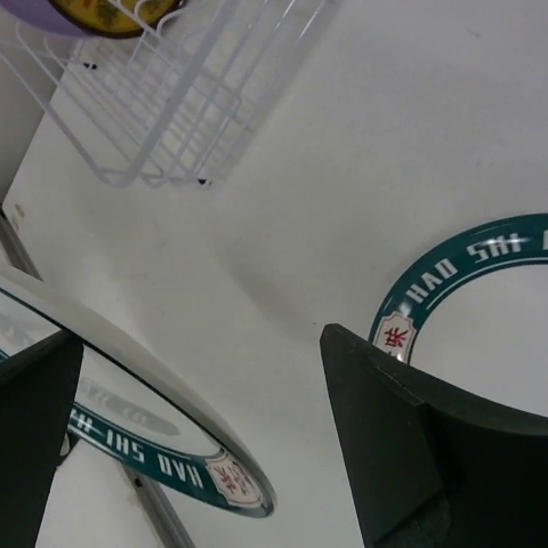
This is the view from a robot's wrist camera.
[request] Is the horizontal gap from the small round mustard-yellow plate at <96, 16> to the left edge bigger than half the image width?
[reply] No.
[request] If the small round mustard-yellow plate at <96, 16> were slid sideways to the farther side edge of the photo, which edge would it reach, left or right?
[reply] Right.
